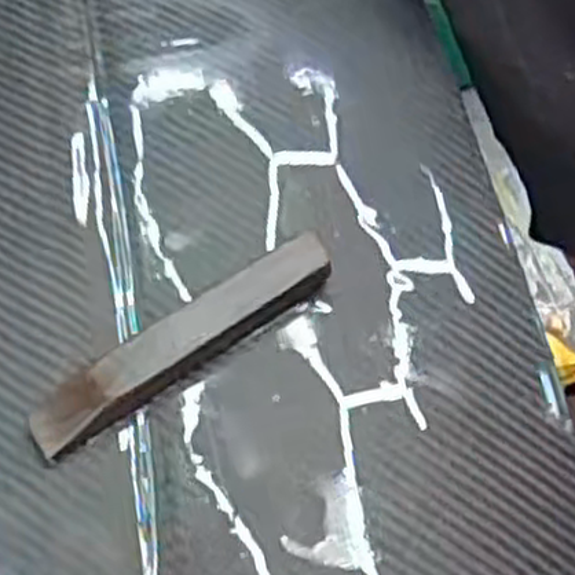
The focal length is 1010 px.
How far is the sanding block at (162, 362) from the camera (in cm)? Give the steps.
Edge pixels: (33, 438), (325, 248)
Real size ≈ 14.3 cm
Size in the image = √((325 − 33)² + (438 − 248)²) = 348 px
Distance = focal length × real size / size in the image = 1010 × 14.3 / 348 = 41.5 cm
